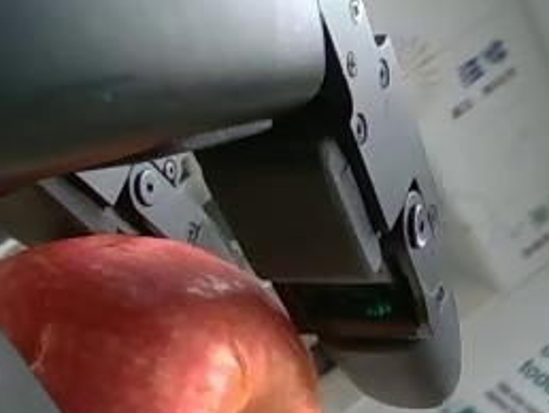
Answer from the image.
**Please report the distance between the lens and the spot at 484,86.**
382.8 cm

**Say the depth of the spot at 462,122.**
384.7 cm

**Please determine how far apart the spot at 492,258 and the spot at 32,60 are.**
412.7 cm

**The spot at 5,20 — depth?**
6.5 cm

